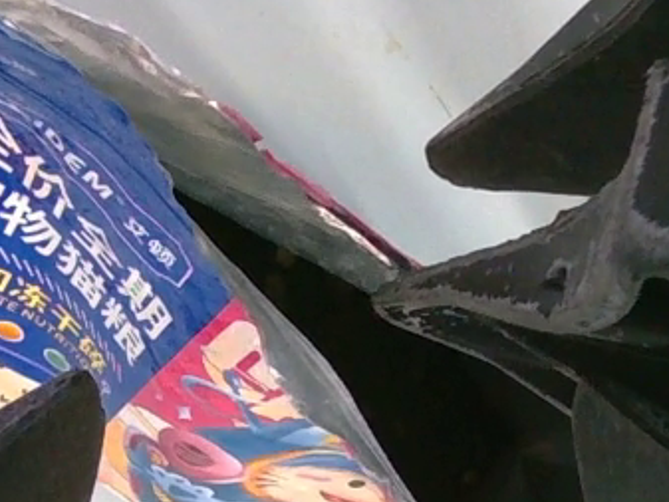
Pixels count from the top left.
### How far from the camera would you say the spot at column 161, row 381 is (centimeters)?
~24.4cm.

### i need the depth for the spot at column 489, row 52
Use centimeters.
~56.8cm.

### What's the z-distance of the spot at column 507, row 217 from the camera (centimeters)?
~54.9cm.

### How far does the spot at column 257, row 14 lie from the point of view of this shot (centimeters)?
~52.3cm.

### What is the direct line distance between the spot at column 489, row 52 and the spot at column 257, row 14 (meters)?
~0.156m.

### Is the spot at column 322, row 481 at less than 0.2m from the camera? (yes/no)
No.

